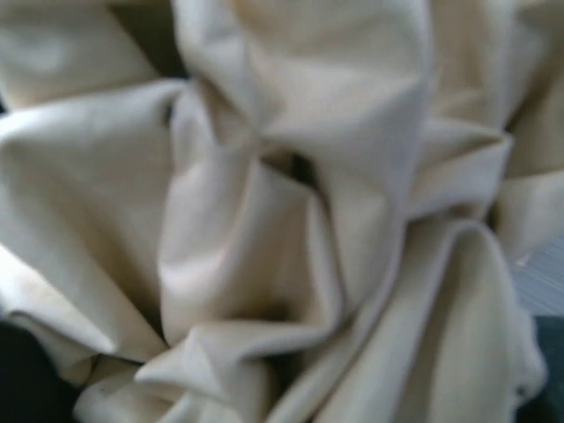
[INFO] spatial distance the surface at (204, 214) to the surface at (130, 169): 1.4 cm
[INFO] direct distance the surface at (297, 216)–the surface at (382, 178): 1.3 cm
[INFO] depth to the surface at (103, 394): 5.2 cm
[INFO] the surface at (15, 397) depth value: 3.5 cm
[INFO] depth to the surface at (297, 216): 5.8 cm
